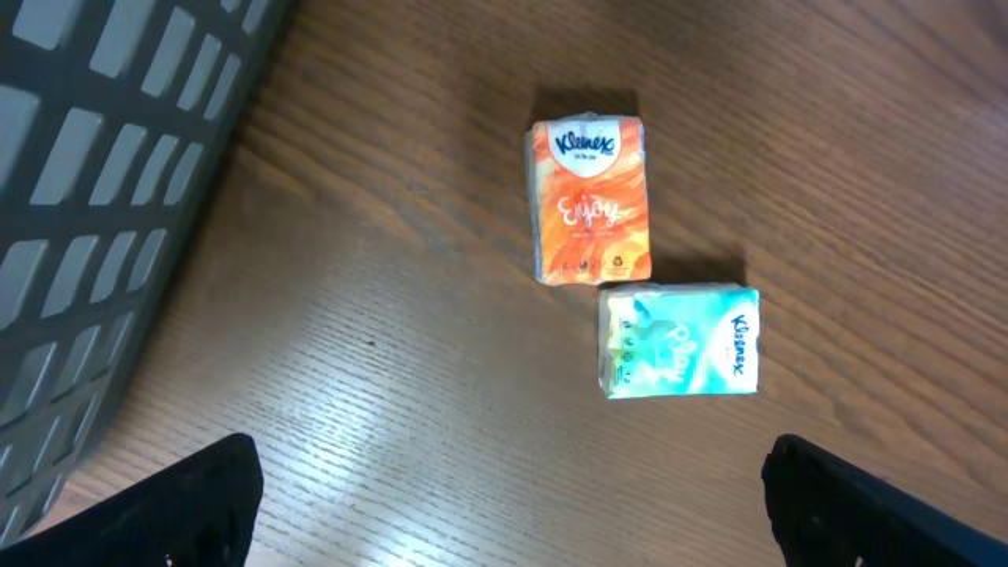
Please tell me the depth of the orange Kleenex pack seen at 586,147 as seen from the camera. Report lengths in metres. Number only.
0.23
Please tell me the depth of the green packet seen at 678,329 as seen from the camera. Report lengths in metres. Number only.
0.24
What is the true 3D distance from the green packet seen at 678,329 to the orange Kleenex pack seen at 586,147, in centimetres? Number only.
9
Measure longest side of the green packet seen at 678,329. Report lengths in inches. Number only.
3
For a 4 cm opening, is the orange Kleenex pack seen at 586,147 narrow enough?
nope
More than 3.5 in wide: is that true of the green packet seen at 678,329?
nope
